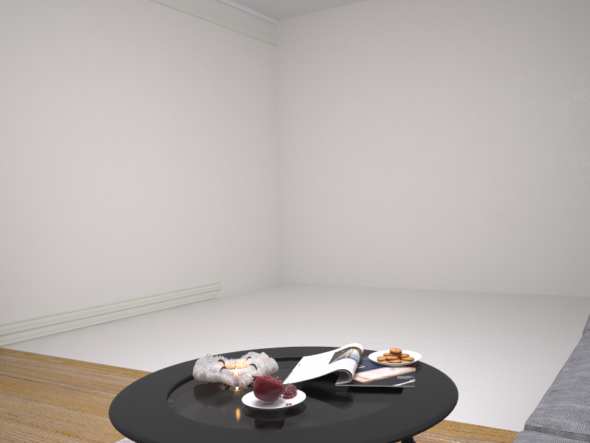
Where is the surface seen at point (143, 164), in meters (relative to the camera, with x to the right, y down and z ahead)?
(-1.40, -0.52, 5.59)

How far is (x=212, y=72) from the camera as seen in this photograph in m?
6.42

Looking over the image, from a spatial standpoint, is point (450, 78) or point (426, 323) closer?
point (426, 323)

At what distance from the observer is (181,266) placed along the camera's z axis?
19.6 ft

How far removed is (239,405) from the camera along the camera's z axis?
1.56 m

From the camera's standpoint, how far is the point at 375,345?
3.99 meters

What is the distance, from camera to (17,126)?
15.0 ft

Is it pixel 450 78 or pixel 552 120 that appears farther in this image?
pixel 450 78

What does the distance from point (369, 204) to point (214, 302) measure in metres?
2.06

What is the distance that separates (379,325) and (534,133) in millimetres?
2620

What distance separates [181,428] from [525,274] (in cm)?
517

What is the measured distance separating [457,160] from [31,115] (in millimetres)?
4013

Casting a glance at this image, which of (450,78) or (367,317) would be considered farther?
(450,78)

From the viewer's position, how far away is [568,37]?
18.3ft

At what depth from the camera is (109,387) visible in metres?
3.27

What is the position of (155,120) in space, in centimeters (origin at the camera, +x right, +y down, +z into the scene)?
(-131, -95, 573)

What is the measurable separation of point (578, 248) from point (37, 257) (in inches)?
187

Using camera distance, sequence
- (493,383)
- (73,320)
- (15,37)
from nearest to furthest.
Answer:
(493,383), (15,37), (73,320)

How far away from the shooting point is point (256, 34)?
7039 mm

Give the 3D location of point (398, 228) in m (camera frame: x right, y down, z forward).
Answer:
(1.14, 0.08, 6.61)

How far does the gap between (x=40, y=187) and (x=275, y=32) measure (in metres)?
3.79

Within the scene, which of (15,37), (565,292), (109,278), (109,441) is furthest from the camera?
(565,292)

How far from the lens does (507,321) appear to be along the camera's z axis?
4.60m
